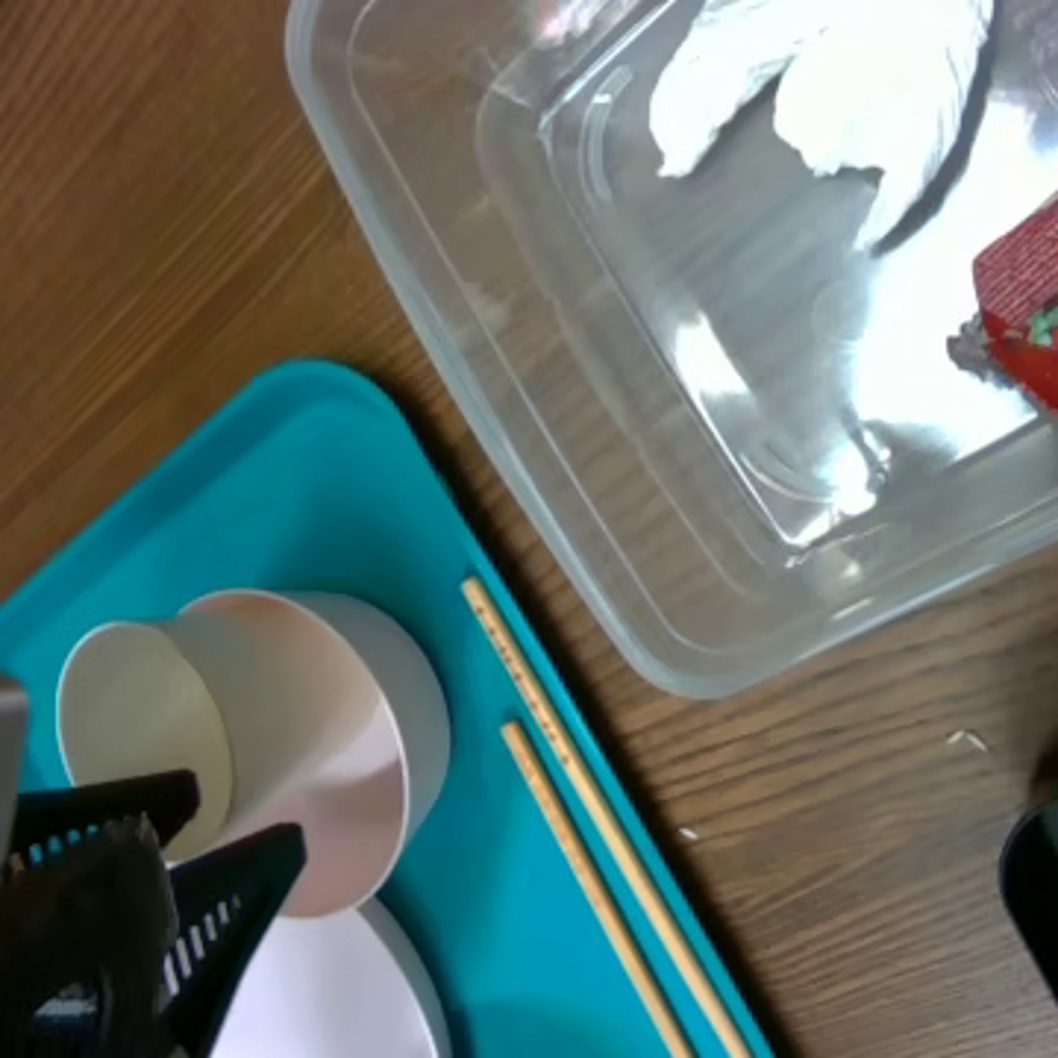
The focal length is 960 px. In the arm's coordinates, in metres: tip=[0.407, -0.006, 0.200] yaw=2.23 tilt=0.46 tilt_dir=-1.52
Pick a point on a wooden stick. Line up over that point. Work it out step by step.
Wooden stick: at (542, 706)
Going straight down, the gripper lands at: (824, 609)
Offset right in the image ≈ -0.112 m
Offset up in the image ≈ -0.069 m
Image right, in the arm's axes = (cos(yaw), sin(yaw)) = (cos(2.23), sin(2.23)) = (-0.612, 0.790)
Image up, in the arm's axes = (-sin(yaw), cos(yaw)) = (-0.790, -0.612)
Move = offset right * image right + offset up * image up = -0.112 * (-0.612, 0.790) + (-0.069) * (-0.790, -0.612) = (0.123, -0.046) m
New position = tip + move = (0.407, -0.006) + (0.123, -0.046) = (0.530, -0.052) m
Length of the move = sqrt(0.123^2 + (-0.046)^2) = 0.131 m
Lined up before moving (within 0.02 m)? 0.131 >= 0.02, so no
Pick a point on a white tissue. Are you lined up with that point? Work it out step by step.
White tissue: at (874, 57)
Going straight down, the gripper lands at: (824, 609)
Offset right in the image ≈ -0.005 m, ignoring height (the point only appears right of the landing spot because of the viewpoint)
Offset up in the image ≈ 0.126 m
Image right, in the arm's axes = (cos(yaw), sin(yaw)) = (cos(2.23), sin(2.23)) = (-0.612, 0.790)
Image up, in the arm's axes = (-sin(yaw), cos(yaw)) = (-0.790, -0.612)
Move = offset right * image right + offset up * image up = -0.005 * (-0.612, 0.790) + 0.126 * (-0.790, -0.612) = (-0.096, -0.081) m
New position = tip + move = (0.407, -0.006) + (-0.096, -0.081) = (0.311, -0.087) m
Length of the move = sqrt((-0.096)^2 + (-0.081)^2) = 0.126 m
Lined up (within 0.02 m)? 0.126 >= 0.02, so no
